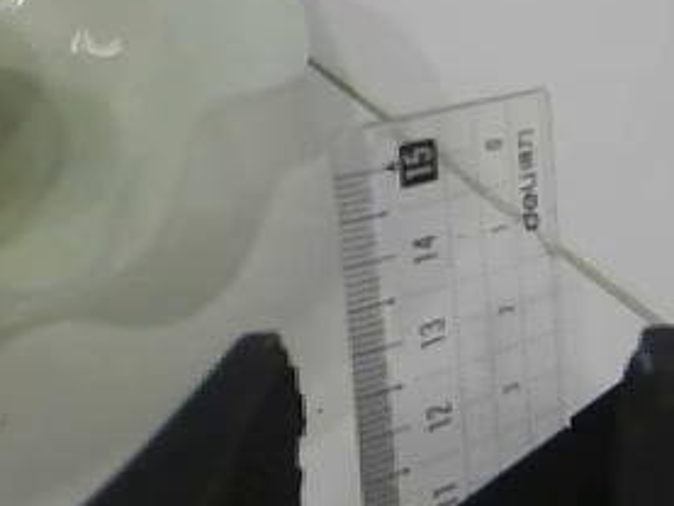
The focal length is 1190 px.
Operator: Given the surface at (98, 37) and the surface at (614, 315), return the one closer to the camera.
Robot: the surface at (614, 315)
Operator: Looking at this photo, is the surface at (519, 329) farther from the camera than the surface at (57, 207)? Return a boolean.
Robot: false
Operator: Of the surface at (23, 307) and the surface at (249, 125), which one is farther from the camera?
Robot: the surface at (249, 125)
